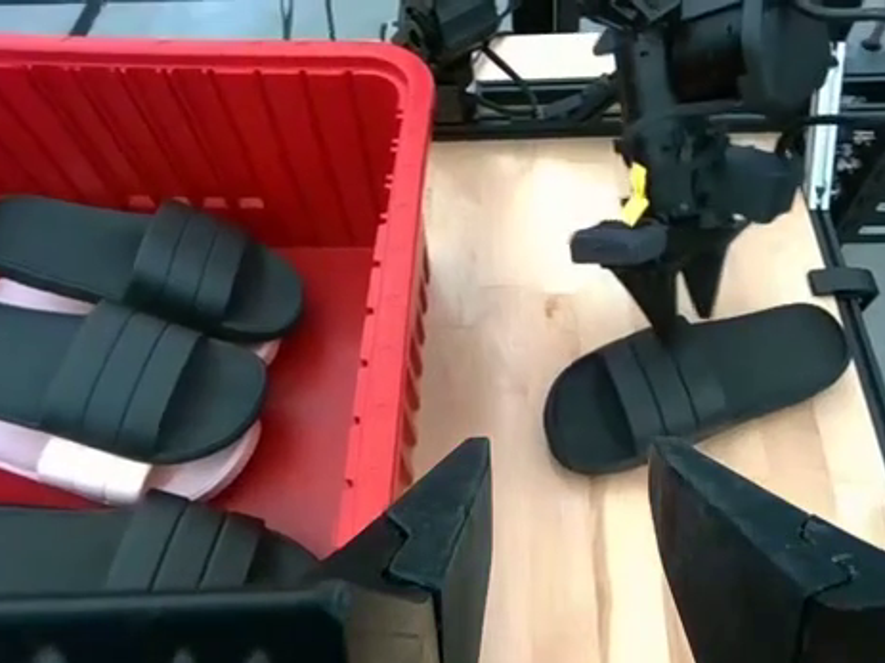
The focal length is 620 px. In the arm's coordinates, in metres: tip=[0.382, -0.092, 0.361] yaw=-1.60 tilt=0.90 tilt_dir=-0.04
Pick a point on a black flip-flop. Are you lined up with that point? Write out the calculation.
Black flip-flop: at (109, 379)
Going straight down, the gripper lands at: (525, 658)
Gap right in the picture ≈ -0.273 m
Gap up in the picture ≈ 0.153 m
Picture right, in the arm's axes = (cos(yaw), sin(yaw)) = (cos(-1.60), sin(-1.60)) = (-0.029, -1.000)
Picture up, in the arm's axes = (-sin(yaw), cos(yaw)) = (1.000, -0.029)
Move = gap right * picture right + gap up * picture up = -0.273 * (-0.029, -1.000) + 0.153 * (1.000, -0.029) = (0.161, 0.269) m
Target = tip + move = (0.382, -0.092) + (0.161, 0.269) = (0.543, 0.177) m
Length of the move = sqrt(0.161^2 + 0.269^2) = 0.313 m
Lined up (within 0.02 m)? 0.313 >= 0.02, so no
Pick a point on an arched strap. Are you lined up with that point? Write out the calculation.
Arched strap: at (190, 255)
Going straight down, the gripper lands at: (525, 658)
Gap right in the picture ≈ -0.249 m
Gap up in the picture ≈ 0.257 m
Picture right, in the arm's axes = (cos(yaw), sin(yaw)) = (cos(-1.60), sin(-1.60)) = (-0.029, -1.000)
Picture up, in the arm's axes = (-sin(yaw), cos(yaw)) = (1.000, -0.029)
Move = gap right * picture right + gap up * picture up = -0.249 * (-0.029, -1.000) + 0.257 * (1.000, -0.029) = (0.264, 0.242) m
Target = tip + move = (0.382, -0.092) + (0.264, 0.242) = (0.646, 0.150) m
Length of the move = sqrt(0.264^2 + 0.242^2) = 0.358 m
Lined up (within 0.02 m)? 0.358 >= 0.02, so no
